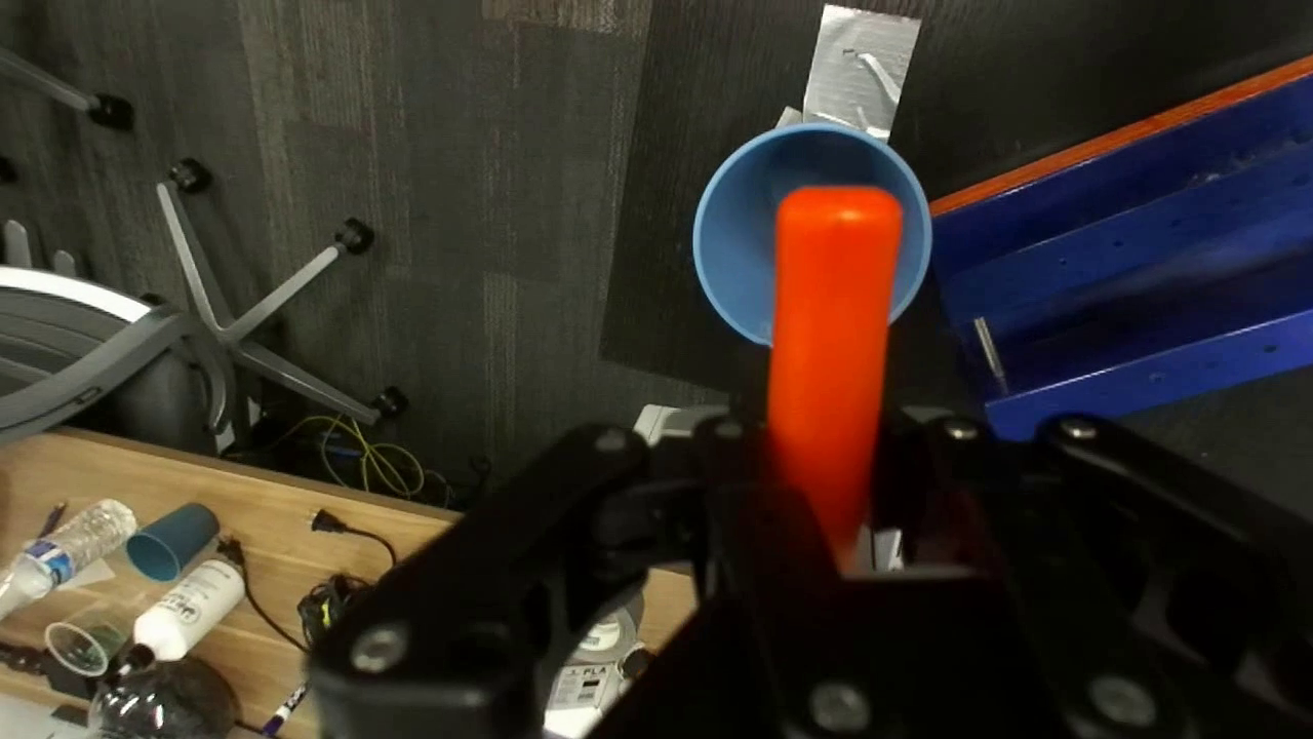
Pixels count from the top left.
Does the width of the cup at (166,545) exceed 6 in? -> no
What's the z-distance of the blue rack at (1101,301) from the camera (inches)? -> 14.8
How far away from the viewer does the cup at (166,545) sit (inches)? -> 38.9
